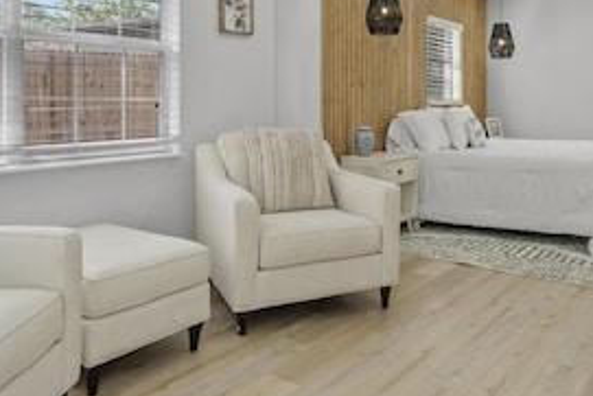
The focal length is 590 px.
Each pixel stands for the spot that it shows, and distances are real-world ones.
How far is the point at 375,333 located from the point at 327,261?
40 centimetres

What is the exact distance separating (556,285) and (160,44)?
8.90 ft

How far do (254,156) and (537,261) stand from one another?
2.01m

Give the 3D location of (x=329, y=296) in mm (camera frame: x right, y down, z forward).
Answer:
(190, 481, 3134)

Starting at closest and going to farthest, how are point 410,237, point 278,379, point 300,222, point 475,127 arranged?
point 278,379, point 300,222, point 410,237, point 475,127

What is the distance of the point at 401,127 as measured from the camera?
5116 mm

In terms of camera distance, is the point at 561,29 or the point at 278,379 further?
the point at 561,29

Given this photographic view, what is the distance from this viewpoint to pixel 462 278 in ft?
11.8

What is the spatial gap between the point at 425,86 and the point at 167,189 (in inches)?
127

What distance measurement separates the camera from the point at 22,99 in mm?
2955

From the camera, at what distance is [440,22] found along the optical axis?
5.99 m

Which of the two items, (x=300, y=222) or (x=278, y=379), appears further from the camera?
(x=300, y=222)

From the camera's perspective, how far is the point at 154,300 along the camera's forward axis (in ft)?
8.25

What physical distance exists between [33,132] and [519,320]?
2560mm

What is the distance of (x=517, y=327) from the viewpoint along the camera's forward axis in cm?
286

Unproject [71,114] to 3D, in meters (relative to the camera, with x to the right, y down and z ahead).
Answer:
(-1.14, -0.45, 3.16)

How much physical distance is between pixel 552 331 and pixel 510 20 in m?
5.06

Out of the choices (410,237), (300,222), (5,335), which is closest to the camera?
(5,335)

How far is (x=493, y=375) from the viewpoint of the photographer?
7.91 feet

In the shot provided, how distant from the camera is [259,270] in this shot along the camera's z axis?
113 inches

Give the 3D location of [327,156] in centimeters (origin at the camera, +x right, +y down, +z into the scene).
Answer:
(20, -27, 357)

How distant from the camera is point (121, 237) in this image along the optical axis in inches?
112

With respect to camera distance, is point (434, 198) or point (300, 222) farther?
point (434, 198)
